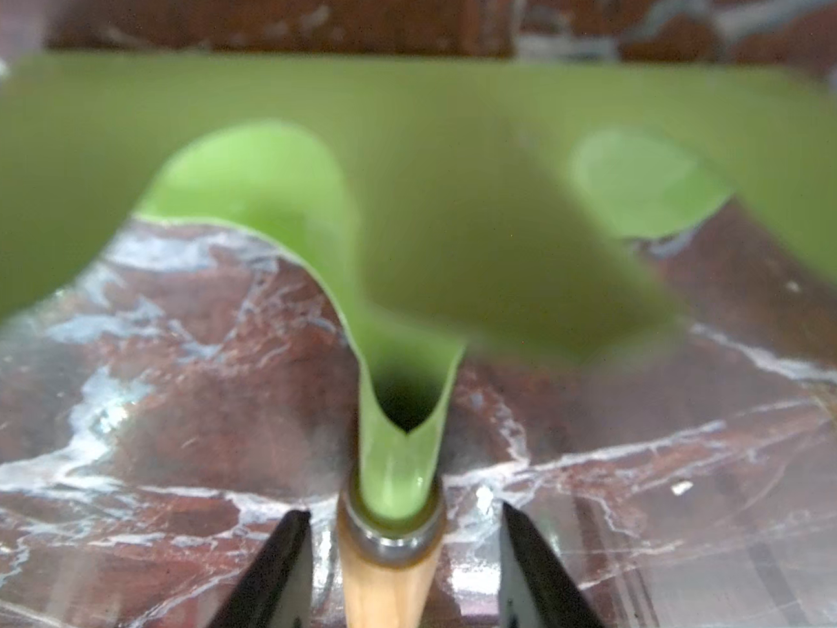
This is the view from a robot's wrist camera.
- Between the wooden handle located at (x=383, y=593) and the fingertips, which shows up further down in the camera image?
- the wooden handle located at (x=383, y=593)
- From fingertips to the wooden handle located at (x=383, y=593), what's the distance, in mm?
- approx 12 mm
